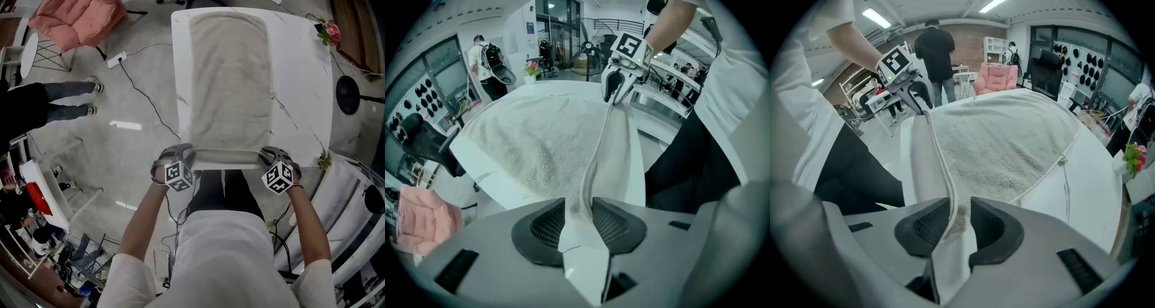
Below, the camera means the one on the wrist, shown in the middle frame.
The distance from the camera to the towel at (541, 150) is 6.7 inches.
The segment joining the spot at pixel (604, 162) and the spot at pixel (626, 216) has a length of 4.1 inches.
Along the camera's viewing axis, the spot at pixel (604, 162) is 6.2 inches out.
